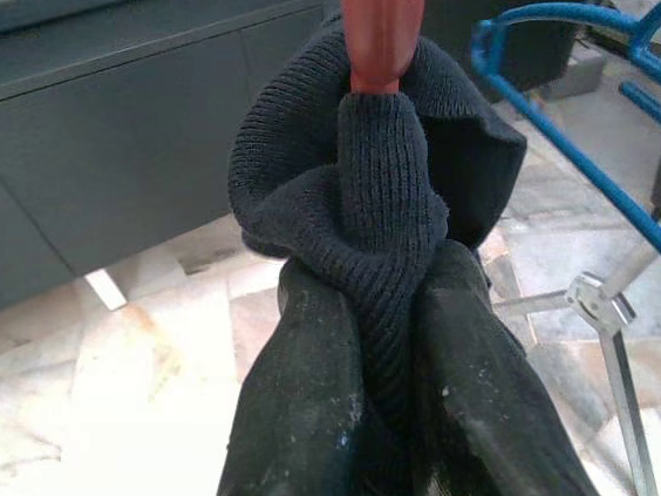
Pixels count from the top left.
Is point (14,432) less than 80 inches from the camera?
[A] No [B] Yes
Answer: [B] Yes
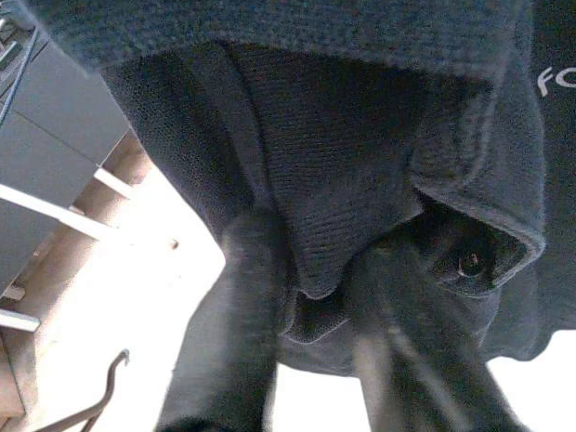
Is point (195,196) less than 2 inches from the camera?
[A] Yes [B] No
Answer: [B] No
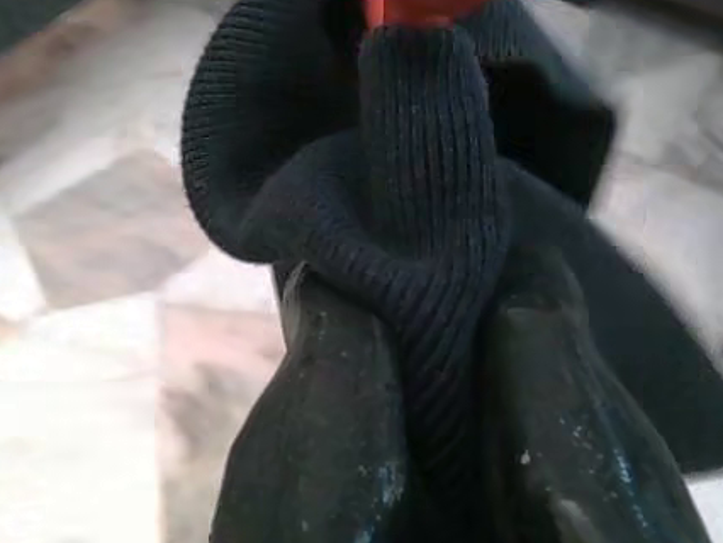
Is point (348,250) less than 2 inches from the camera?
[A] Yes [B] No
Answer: [B] No
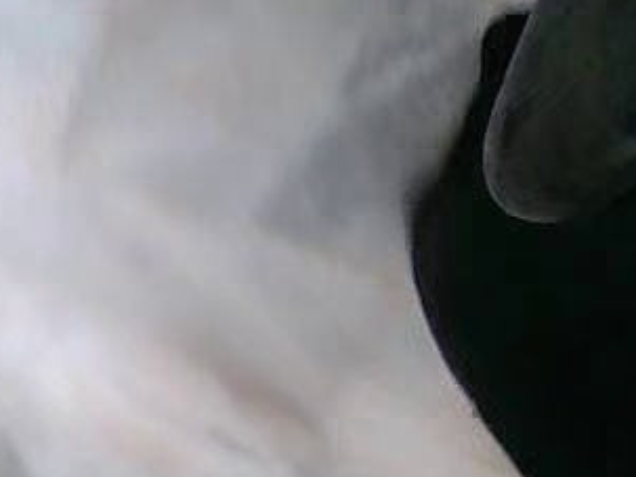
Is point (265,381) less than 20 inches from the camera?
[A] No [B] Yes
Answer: [A] No
